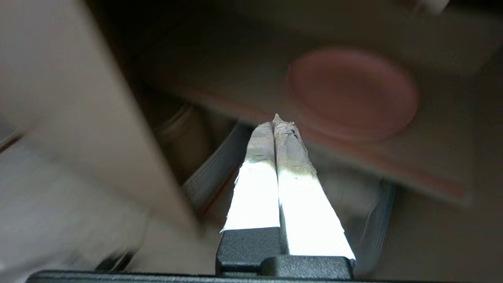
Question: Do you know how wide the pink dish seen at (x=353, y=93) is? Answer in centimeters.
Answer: About 20.2 cm.

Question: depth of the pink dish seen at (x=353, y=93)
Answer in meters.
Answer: About 0.429 m.

